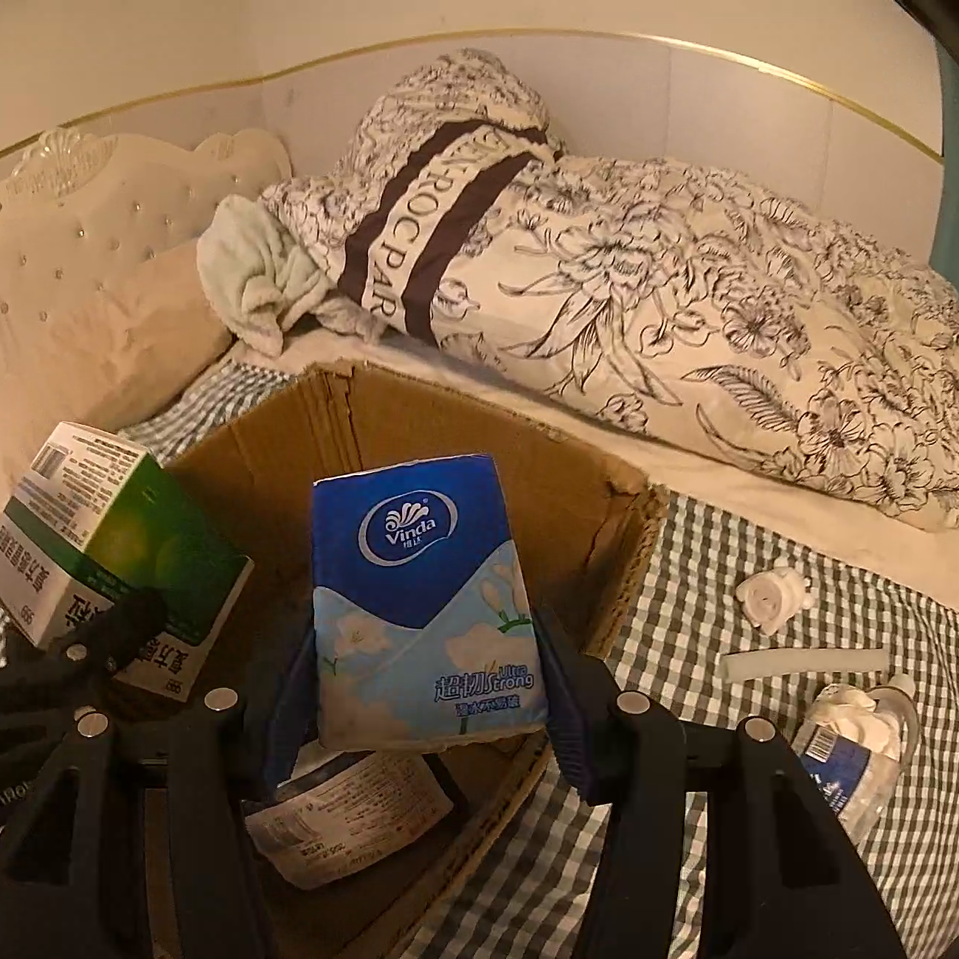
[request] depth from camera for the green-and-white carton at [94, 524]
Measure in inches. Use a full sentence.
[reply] The green-and-white carton at [94, 524] appears at a camera distance of 4.6 in.
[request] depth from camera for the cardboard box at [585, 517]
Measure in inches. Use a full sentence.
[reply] The cardboard box at [585, 517] appears at a camera distance of 9.2 in.
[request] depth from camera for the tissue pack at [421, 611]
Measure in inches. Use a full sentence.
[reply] The tissue pack at [421, 611] appears at a camera distance of 4.0 in.
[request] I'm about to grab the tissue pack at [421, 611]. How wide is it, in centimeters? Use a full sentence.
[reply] Width-wise, the tissue pack at [421, 611] comes in at 5.0 cm.
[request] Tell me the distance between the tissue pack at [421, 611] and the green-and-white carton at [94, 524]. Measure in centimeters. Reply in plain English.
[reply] Straight-line distance, the tissue pack at [421, 611] to the green-and-white carton at [94, 524]: 10.7 cm.
